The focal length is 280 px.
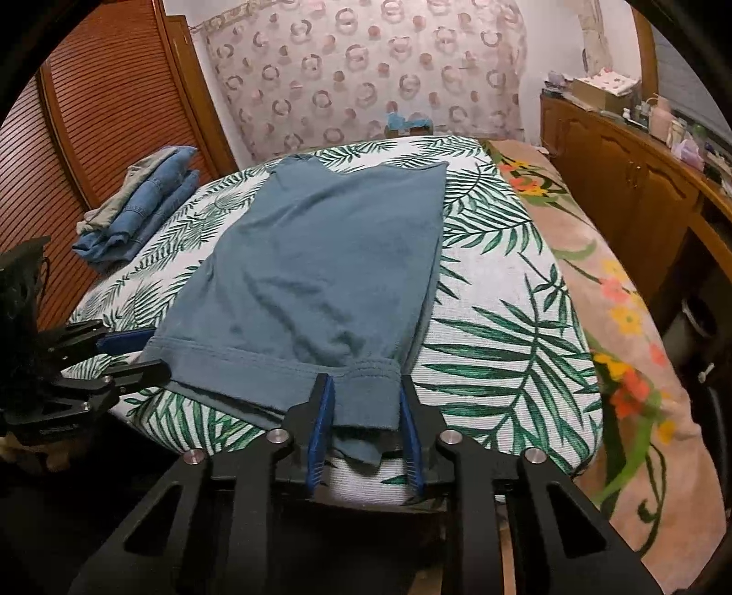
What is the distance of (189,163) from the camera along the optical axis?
458 mm

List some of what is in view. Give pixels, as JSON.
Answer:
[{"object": "floral blanket", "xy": [618, 343]}, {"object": "louvred door", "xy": [92, 115]}, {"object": "wooden cabinet", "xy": [618, 174]}]

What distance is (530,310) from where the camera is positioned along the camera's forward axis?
0.162 metres

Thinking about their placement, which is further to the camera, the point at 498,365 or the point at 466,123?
the point at 466,123

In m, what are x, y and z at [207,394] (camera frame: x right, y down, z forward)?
(-0.100, 0.050, 0.162)

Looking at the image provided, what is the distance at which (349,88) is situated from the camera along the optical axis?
1585 mm

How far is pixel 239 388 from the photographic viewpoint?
0.154m

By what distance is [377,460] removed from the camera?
0.118 m

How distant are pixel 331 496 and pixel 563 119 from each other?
82.75 inches

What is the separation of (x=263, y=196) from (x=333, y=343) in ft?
0.810

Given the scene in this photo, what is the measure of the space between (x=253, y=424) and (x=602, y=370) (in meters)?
0.526

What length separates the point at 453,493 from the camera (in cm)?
6.2

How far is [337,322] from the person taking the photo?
0.174 metres

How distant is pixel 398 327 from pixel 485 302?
2.43 inches

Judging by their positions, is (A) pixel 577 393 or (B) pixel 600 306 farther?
(B) pixel 600 306

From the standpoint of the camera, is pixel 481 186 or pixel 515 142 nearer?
pixel 481 186

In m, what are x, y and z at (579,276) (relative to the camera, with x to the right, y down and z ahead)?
(0.486, -0.091, 0.506)

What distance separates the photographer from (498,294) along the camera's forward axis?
17.6cm
